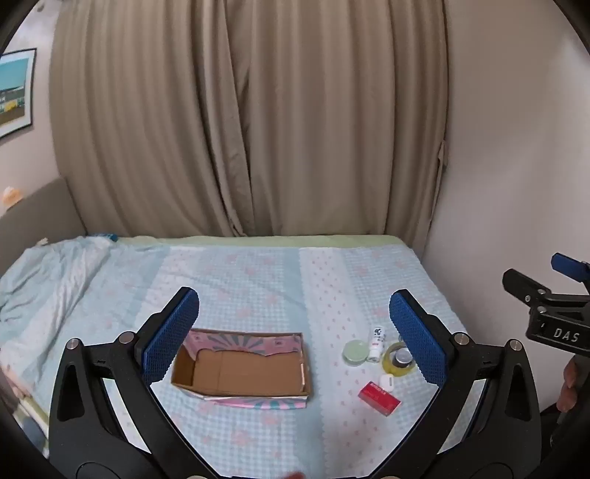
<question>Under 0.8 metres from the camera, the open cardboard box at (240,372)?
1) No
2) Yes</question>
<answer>2)</answer>
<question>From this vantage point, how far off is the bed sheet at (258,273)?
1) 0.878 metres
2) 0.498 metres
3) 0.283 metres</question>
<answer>1)</answer>
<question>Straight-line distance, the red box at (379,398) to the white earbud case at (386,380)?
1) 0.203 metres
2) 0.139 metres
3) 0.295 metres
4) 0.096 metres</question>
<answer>4)</answer>
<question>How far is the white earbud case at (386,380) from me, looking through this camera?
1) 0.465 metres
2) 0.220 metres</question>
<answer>1)</answer>
